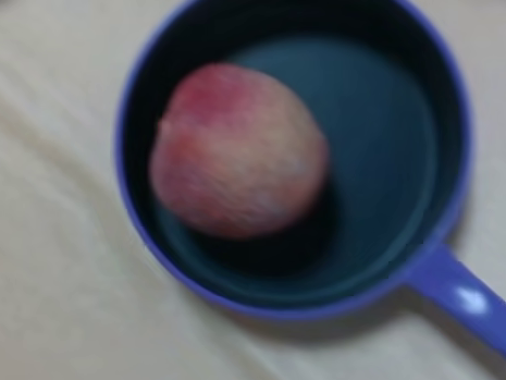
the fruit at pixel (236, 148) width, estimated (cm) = 6.8
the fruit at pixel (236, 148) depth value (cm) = 24.2
